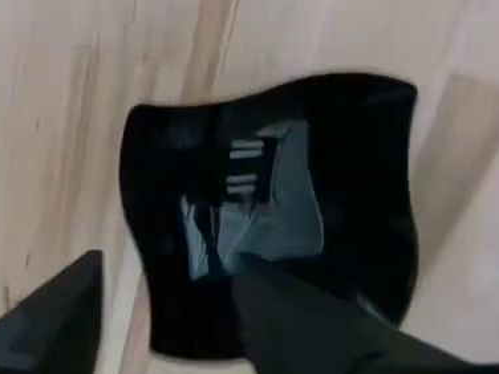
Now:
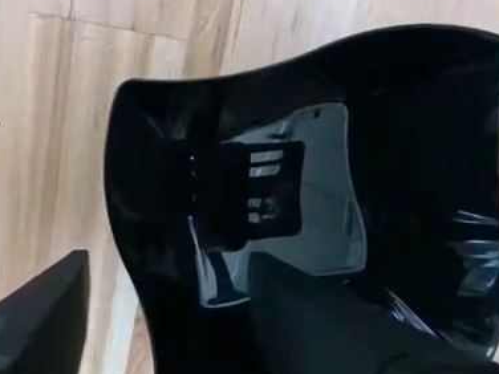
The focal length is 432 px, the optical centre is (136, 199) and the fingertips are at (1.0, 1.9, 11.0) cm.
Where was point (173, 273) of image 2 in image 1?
[171, 253]
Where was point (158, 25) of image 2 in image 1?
[163, 57]
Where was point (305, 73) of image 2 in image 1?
[277, 99]
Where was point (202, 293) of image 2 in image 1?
[193, 271]
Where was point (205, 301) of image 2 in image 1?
[195, 278]
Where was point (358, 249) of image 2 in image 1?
[317, 238]
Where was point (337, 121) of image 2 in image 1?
[300, 134]
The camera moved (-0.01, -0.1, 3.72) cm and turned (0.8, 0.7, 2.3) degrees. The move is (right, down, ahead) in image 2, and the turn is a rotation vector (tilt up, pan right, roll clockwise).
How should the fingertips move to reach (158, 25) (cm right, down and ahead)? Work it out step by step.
Match in image 1: (163, 57)
Lens distortion: small
With the camera's turn undone = (163, 57) rotated by (-0.8, -0.7, -2.3) degrees = (152, 63)
Disparity in y = 63 - 25 = 38 px
Pixels from centre = 63 - 199 = -136 px
Depth = (focal length * move down - pixels from centre * move ahead) / disparity = (432 * (-0.1) - (-136) * 3.72) / 38 = (-43.2 - (-505.92)) / 38 = 462.72 / 38 = 12.2 cm
Right of the camera = (x - centre x) * depth / focal length = (158 - 136) * 12.2 / 432 = 0.6 cm
Down from the camera = (y - centre y) * depth / focal length = (25 - 199) * 12.2 / 432 = -4.9 cm
Offset = (right, down, depth) - fingertips = (0.6, -4.9, 12.2) - (1.0, 1.9, 11.0) = (-0.4, -6.8, 1.2) cm
Between the fingers? no
